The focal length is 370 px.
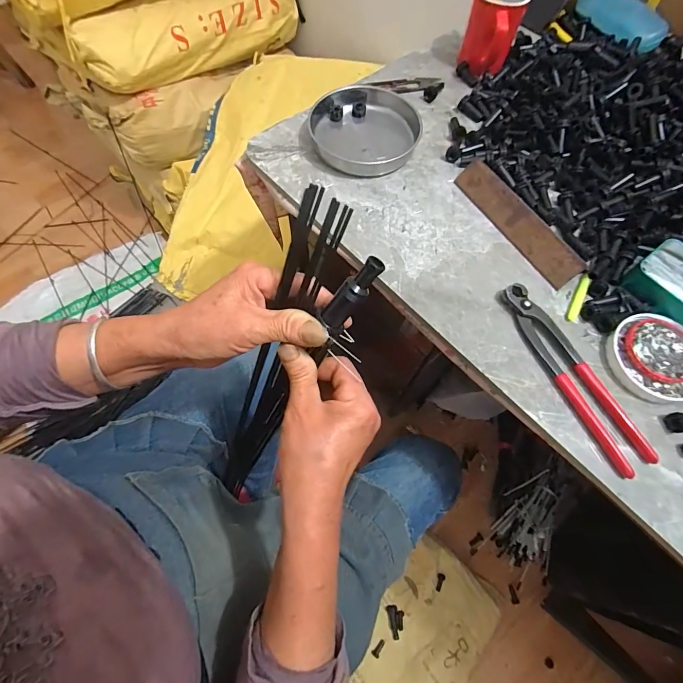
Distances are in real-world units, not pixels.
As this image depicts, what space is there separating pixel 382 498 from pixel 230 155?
945mm

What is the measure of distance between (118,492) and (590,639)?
3.503ft

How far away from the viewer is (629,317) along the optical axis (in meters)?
0.387

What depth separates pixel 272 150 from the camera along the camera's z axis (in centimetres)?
48.7

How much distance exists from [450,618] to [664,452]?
82.6 cm

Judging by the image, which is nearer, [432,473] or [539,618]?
[432,473]

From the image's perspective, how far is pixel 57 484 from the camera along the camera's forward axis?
0.886 feet

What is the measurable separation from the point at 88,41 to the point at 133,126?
0.197 m

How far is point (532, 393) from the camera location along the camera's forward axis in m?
0.361

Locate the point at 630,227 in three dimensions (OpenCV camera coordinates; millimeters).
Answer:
(333, -132, 430)

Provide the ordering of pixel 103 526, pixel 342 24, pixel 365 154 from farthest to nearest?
pixel 342 24, pixel 365 154, pixel 103 526

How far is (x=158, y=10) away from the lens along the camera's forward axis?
0.887 m

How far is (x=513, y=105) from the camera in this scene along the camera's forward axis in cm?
50.9

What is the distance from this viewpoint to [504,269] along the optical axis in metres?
0.421

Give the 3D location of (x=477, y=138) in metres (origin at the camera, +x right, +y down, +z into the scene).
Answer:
(0.179, -0.269, 0.493)

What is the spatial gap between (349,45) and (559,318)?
1.335m

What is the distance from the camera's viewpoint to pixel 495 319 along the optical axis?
39.3 centimetres

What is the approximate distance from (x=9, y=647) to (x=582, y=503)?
1.298m

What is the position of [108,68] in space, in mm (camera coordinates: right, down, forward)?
(-524, -614, 839)

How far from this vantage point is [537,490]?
3.367ft

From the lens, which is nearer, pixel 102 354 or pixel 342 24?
pixel 102 354

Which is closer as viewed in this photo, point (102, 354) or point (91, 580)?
point (91, 580)

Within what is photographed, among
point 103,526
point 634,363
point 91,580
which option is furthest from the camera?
point 634,363
